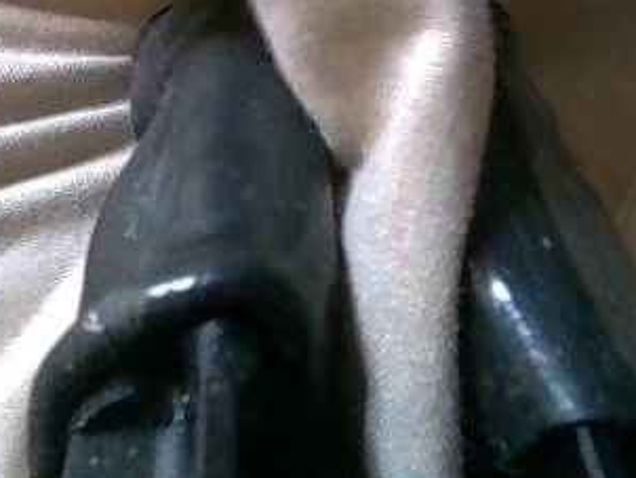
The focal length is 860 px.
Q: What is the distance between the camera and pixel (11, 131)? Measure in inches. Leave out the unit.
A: 3.5
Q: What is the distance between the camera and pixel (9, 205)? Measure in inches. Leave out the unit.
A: 3.6
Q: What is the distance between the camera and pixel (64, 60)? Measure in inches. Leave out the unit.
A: 3.4
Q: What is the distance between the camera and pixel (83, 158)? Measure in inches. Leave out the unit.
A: 3.6
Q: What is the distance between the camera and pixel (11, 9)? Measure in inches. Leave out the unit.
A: 3.4
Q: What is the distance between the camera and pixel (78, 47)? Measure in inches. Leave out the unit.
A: 3.4
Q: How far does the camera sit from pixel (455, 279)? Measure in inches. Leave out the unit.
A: 2.2
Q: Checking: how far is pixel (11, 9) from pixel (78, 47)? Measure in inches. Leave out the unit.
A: 0.3
